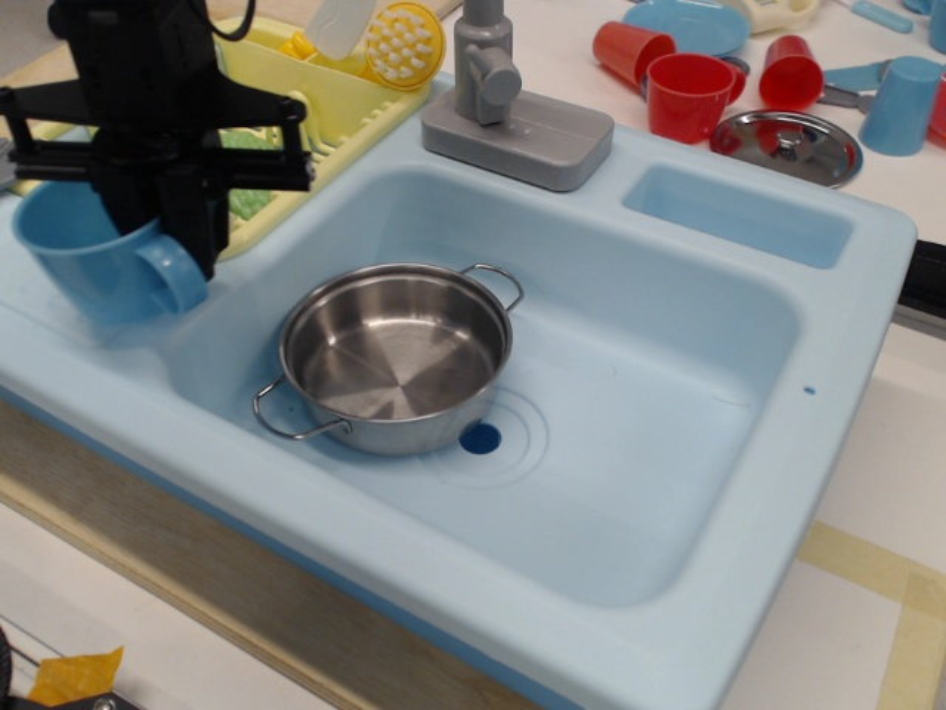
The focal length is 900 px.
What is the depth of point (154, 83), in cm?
27.1
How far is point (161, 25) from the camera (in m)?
0.263
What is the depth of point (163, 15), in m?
0.264
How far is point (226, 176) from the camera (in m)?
0.299
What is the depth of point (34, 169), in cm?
30.4
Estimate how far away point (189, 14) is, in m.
0.284
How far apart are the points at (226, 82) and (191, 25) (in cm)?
2.0
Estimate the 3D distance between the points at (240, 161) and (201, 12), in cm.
5.0
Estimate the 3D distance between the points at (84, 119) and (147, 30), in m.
0.041
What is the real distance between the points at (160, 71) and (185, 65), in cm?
1.6
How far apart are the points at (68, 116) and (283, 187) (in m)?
0.069
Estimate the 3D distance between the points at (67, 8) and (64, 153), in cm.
5.7
